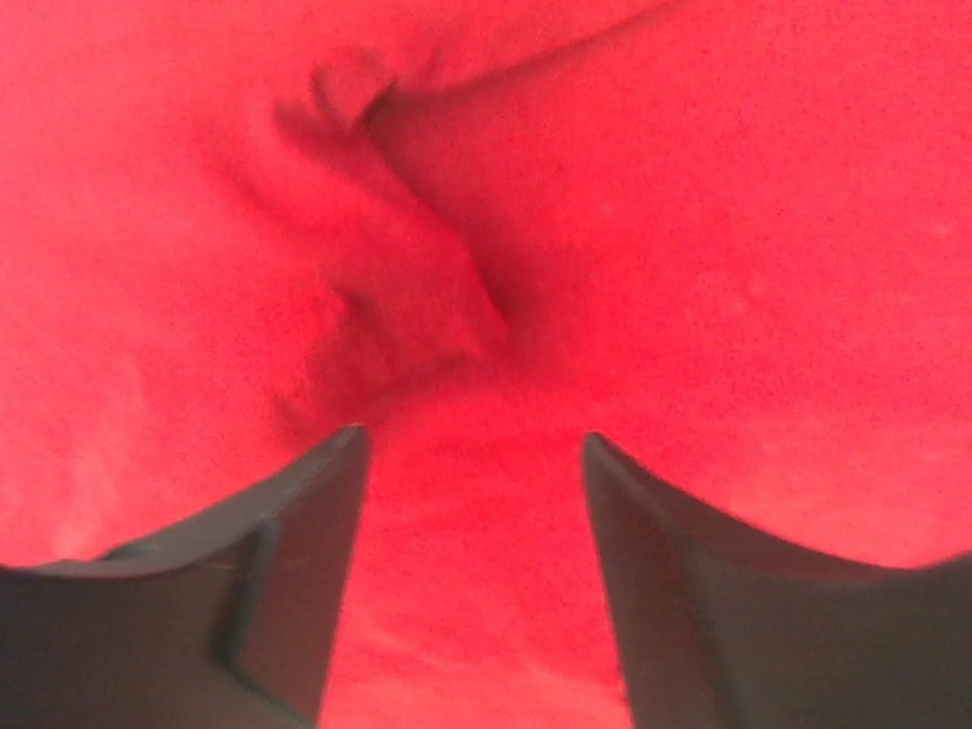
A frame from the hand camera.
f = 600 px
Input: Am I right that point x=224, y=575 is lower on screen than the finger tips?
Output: yes
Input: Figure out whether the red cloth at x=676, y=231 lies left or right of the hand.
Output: right
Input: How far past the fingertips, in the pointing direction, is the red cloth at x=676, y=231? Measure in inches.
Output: 1.8
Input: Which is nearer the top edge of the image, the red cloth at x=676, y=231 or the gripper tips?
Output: the red cloth at x=676, y=231
